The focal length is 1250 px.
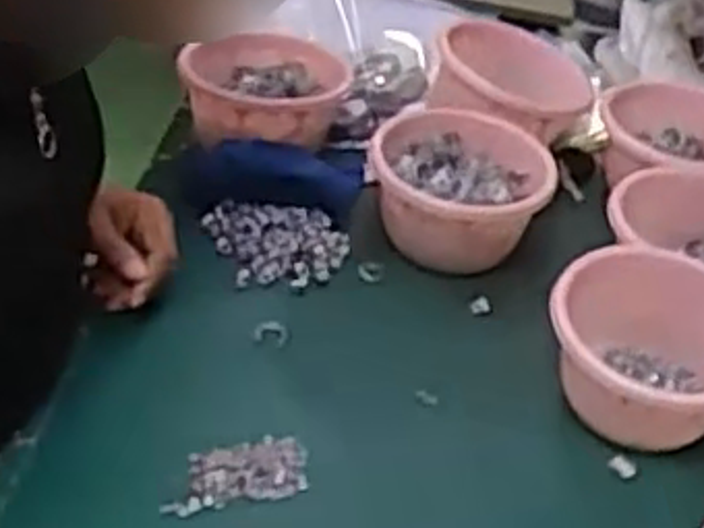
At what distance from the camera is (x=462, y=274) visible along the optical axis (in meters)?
1.011

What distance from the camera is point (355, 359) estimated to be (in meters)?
0.918

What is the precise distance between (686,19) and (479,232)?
427 mm

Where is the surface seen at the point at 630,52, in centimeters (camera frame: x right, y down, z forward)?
(29.6, -22.4, 130.6)

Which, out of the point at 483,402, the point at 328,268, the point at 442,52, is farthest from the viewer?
the point at 442,52

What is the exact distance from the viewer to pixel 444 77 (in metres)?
1.129

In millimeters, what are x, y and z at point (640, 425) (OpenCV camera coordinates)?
(196, 109, 850)

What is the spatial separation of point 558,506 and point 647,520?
2.36 inches

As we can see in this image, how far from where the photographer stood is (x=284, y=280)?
0.983 meters

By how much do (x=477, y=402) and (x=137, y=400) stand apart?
23.9 centimetres

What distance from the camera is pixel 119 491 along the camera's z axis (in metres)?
0.799

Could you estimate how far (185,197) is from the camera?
1062mm

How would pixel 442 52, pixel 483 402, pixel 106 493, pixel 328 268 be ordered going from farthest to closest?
pixel 442 52, pixel 328 268, pixel 483 402, pixel 106 493

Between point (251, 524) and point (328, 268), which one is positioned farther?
point (328, 268)

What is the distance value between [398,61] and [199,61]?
0.186m

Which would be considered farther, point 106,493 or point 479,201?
point 479,201

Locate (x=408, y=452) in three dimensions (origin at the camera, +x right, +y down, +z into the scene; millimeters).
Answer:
(39, 128, 859)

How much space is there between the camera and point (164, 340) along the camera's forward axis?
91.2cm

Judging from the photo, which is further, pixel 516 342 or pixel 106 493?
pixel 516 342

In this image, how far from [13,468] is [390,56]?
0.539m

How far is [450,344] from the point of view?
0.943 metres

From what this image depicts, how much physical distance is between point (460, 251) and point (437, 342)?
89mm

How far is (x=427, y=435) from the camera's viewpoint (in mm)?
875
